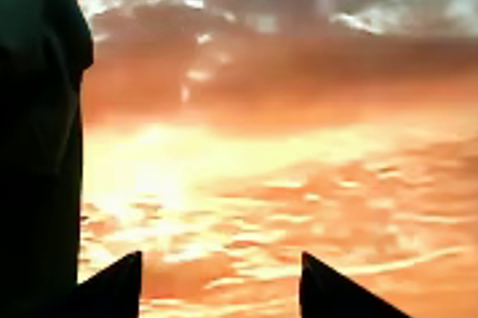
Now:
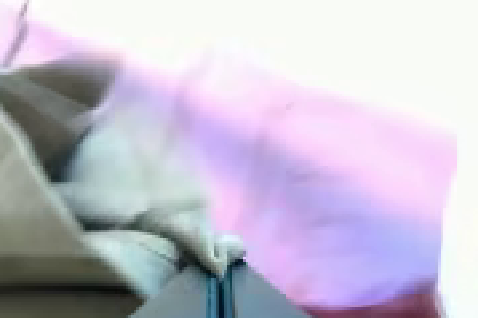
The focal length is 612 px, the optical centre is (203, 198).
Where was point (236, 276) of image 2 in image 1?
on the gripper
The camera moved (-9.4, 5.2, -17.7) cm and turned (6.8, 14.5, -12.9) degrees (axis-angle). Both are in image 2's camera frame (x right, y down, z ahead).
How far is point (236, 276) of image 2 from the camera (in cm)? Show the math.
Match in image 1: it moves with the camera, so can't triangulate
Estimated depth ≈ 14.8 cm
